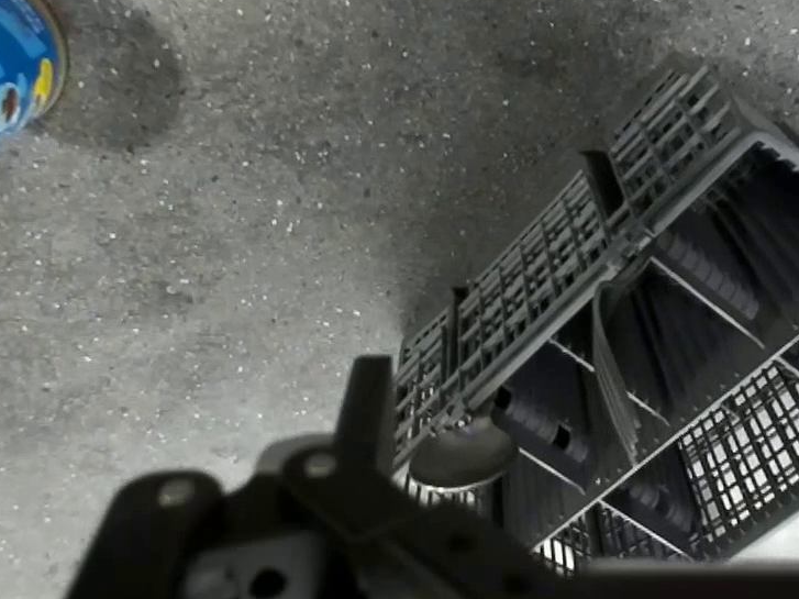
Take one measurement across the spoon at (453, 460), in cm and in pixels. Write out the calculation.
Real size ≈ 4.2 cm
Opposite edges: (408, 475), (513, 442)
Apparent size = √((513 − 408)² + (475 − 442)²) = 110 px
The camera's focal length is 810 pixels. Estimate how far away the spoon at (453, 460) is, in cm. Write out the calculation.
Depth = focal length × real size ÷ apparent size = 810 × 4.2 ÷ 110 = 30.9 cm
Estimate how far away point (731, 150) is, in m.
0.273
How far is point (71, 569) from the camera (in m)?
0.536
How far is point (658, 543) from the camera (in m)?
0.401
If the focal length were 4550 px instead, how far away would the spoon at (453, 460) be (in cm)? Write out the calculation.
Depth = focal length × real size ÷ apparent size = 4550 × 4.2 ÷ 110 = 173.7 cm
